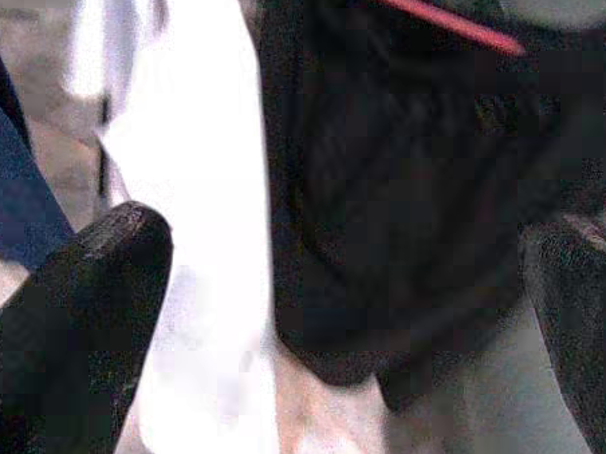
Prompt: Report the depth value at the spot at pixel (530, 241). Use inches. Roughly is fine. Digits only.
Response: 4

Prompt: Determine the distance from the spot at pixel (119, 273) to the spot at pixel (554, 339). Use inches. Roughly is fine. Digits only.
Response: 3

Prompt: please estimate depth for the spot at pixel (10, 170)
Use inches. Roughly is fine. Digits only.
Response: 17

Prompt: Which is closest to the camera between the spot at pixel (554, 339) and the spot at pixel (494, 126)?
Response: spot at pixel (554, 339)

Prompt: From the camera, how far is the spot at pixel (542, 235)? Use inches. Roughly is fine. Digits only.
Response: 4

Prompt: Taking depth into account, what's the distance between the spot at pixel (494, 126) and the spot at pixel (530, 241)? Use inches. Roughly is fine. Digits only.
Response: 12

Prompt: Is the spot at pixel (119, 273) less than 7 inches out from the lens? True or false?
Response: true

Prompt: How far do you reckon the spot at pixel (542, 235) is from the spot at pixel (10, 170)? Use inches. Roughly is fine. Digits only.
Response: 17

